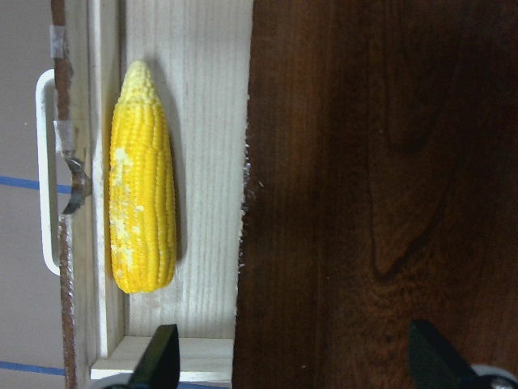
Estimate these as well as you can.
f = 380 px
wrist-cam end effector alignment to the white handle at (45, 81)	184 mm to the left, 132 mm up
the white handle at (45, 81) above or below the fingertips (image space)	above
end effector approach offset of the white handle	151 mm
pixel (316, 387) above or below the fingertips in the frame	below
